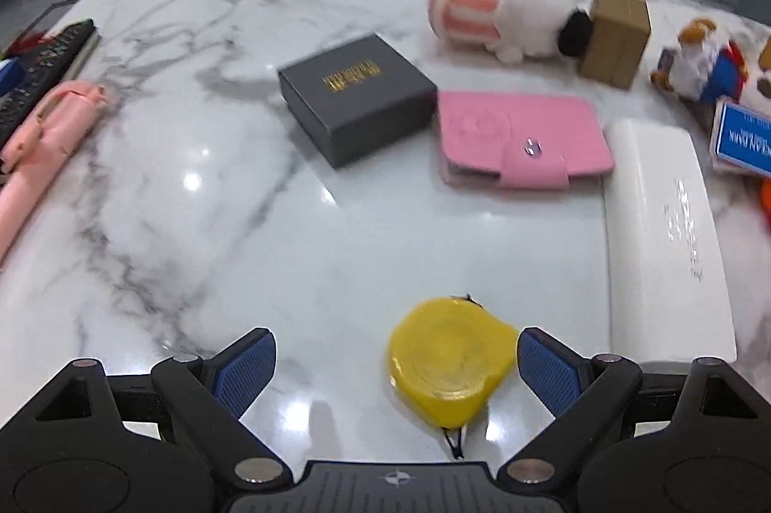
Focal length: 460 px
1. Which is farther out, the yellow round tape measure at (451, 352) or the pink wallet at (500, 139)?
the pink wallet
